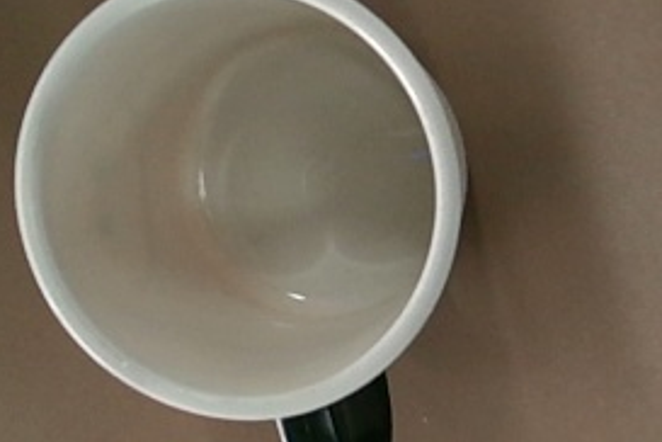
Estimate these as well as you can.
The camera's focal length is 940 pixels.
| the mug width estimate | 3.8 inches. |
